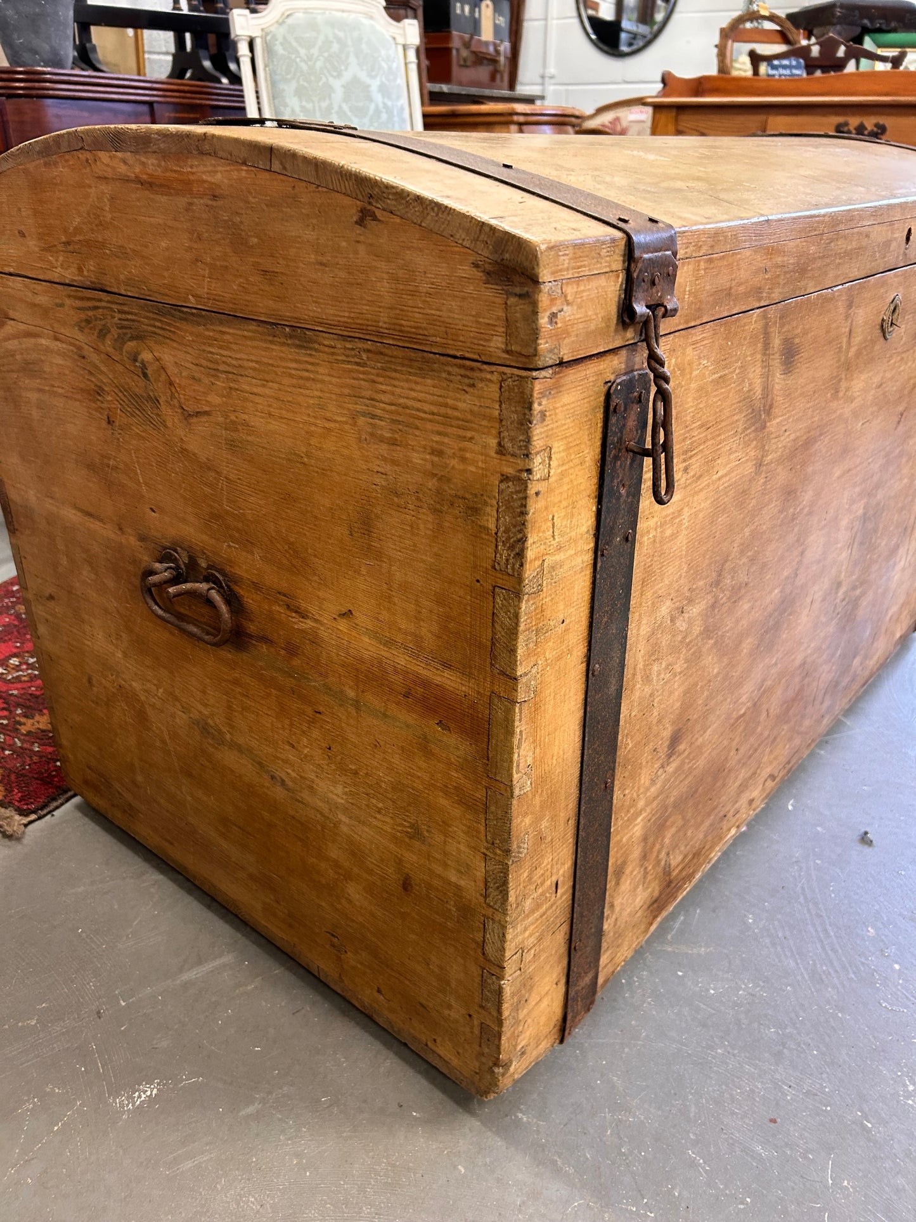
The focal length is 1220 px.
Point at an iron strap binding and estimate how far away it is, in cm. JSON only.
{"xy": [585, 203], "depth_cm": 80.6}
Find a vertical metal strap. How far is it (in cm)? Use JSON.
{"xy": [607, 677], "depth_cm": 91.5}
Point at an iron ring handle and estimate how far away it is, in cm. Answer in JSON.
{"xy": [182, 590], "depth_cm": 100.9}
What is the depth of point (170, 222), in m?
0.90
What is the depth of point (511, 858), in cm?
88.7
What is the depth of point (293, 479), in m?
0.91
